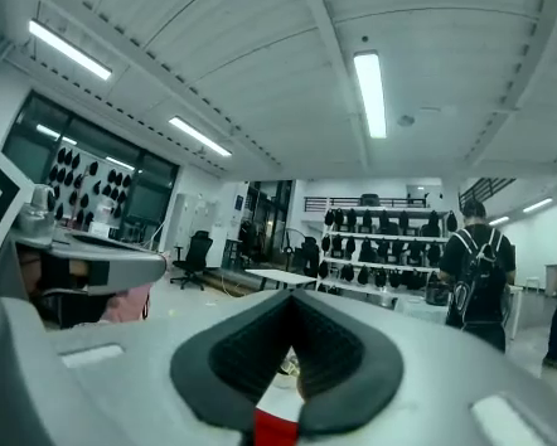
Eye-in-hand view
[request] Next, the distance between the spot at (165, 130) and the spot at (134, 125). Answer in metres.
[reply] 0.68 m
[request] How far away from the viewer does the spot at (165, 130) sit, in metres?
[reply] 3.12 m
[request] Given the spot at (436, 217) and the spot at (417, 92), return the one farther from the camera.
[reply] the spot at (436, 217)
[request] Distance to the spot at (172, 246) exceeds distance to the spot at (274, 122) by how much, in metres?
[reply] 1.13 m
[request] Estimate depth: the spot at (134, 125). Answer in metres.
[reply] 2.94 m
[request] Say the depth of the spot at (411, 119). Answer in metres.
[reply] 1.54 m
